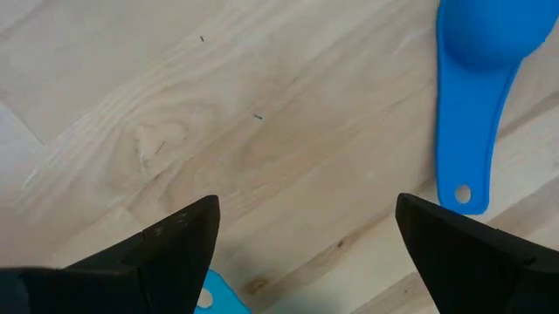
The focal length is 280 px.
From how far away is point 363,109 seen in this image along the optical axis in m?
0.150

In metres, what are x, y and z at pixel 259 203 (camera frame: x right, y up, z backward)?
(-0.012, -0.025, -0.158)

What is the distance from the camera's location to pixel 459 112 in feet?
0.498

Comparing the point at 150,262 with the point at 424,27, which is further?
the point at 424,27

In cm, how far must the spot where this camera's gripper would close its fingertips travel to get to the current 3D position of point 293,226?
5.6

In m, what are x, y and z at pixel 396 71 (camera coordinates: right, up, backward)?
(0.060, 0.046, -0.147)

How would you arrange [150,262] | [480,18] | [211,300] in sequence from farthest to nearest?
[211,300], [480,18], [150,262]

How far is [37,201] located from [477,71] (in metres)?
0.243

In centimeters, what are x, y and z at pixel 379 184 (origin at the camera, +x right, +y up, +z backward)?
(5.5, -1.4, -16.0)

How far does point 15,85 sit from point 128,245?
0.430 feet

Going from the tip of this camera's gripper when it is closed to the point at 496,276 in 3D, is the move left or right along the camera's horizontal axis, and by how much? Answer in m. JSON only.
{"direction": "right", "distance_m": 0.038}

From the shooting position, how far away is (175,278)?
7.3 cm

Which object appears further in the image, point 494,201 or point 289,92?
point 494,201

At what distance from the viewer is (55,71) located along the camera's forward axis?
137mm

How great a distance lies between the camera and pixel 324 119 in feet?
0.493

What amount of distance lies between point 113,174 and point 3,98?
0.202 feet

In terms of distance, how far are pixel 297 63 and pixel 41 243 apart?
171 millimetres

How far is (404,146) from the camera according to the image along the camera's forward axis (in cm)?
15.6

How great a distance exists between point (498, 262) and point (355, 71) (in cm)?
10.8

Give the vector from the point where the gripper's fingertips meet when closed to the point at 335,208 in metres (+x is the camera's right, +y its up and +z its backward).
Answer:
(0.021, -0.009, -0.052)

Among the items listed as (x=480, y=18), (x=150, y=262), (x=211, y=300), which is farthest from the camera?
(x=211, y=300)

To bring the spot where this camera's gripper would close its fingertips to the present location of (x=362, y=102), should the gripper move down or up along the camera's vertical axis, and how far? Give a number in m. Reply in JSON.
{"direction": "up", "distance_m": 0.049}

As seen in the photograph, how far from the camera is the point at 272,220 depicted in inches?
6.33

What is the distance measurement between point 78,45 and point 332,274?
7.20 inches

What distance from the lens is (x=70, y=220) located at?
0.504 ft

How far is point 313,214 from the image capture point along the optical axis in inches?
6.37

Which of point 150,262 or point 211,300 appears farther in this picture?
point 211,300
